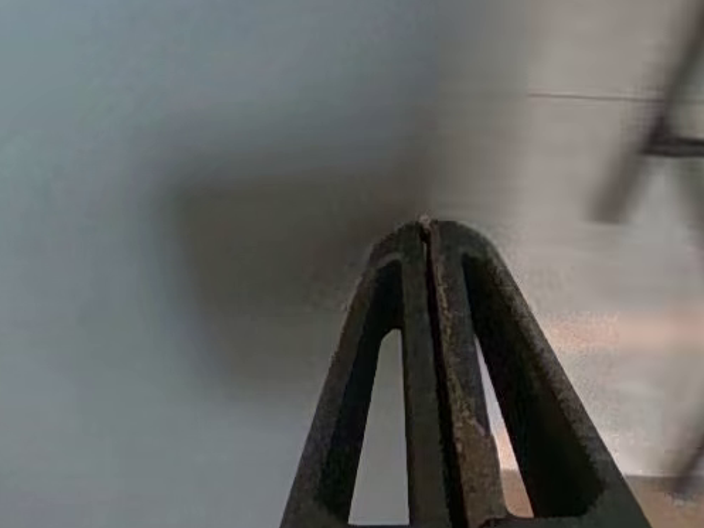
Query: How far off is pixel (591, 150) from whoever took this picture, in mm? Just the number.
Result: 1280
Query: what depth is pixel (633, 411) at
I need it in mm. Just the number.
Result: 969
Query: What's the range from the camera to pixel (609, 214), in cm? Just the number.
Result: 119
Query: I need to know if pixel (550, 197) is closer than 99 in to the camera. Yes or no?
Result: Yes
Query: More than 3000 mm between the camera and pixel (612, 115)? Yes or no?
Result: No
